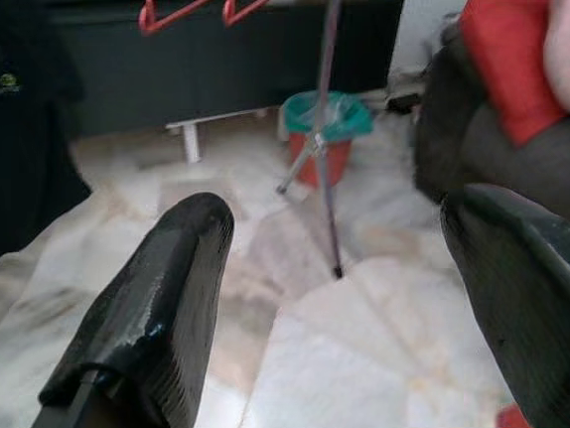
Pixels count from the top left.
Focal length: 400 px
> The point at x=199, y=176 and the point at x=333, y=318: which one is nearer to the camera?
point at x=333, y=318
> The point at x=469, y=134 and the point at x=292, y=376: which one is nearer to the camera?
point at x=292, y=376
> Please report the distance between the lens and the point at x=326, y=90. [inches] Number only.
35.9
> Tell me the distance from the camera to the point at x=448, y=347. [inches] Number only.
36.6
